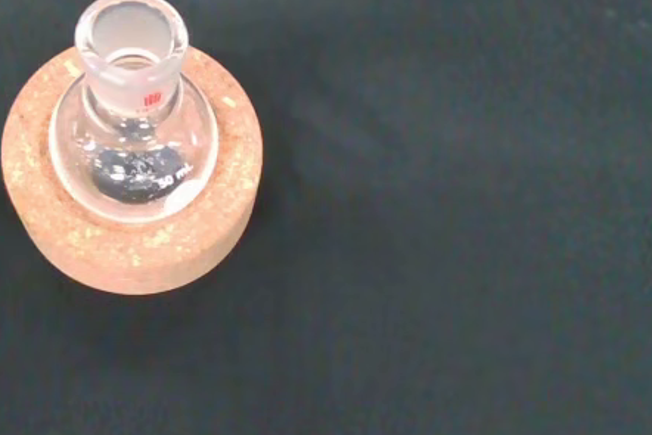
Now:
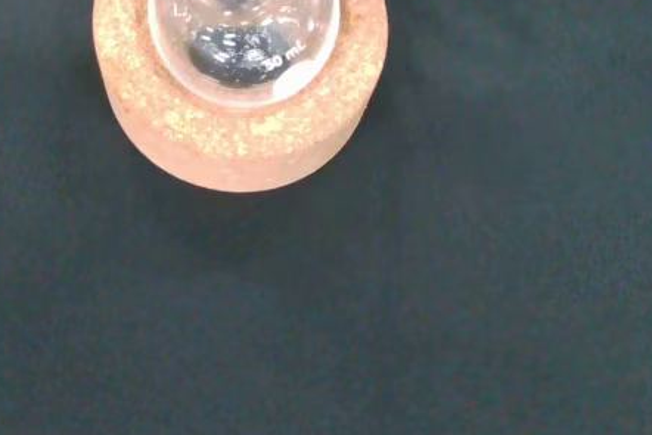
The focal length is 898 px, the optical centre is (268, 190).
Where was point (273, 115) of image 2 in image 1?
[163, 229]
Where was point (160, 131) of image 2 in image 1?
[63, 250]
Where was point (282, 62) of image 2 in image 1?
[173, 181]
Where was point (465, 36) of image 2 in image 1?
[338, 142]
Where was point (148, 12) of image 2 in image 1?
[50, 144]
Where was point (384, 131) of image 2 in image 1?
[270, 232]
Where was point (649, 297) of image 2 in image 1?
[507, 366]
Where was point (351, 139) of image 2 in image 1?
[241, 240]
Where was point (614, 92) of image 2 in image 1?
[469, 185]
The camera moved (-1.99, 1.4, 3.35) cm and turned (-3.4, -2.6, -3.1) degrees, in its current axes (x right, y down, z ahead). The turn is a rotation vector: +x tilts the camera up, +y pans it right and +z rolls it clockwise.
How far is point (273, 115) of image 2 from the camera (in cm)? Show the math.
In image 1: (163, 229)
Lens distortion: small
Without the rotation = (163, 229) rotated by (3.4, 2.6, 3.1) degrees = (204, 171)
Disparity in x = 204 - 273 = -69 px
Pixels from centre = 204 - 268 = -64 px
Depth = (focal length * move right - pixels from centre * move ahead) / disparity = (898 * (-1.99) - (-64) * 3.35) / (-69) = (-1787.02 - (-214.4)) / (-69) = -1572.62 / (-69) = 22.8 cm
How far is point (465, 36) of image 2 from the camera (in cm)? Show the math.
In image 1: (338, 142)
Lens distortion: small
Without the rotation = (338, 142) rotated by (3.4, 2.6, 3.1) degrees = (384, 93)
Disparity in x = 384 - 465 = -81 px
Pixels from centre = 384 - 268 = 116 px
Depth = (focal length * move right - pixels from centre * move ahead) / disparity = (898 * (-1.99) - 116 * 3.35) / (-81) = (-1787.02 - 388.6) / (-81) = -2175.62 / (-81) = 26.9 cm
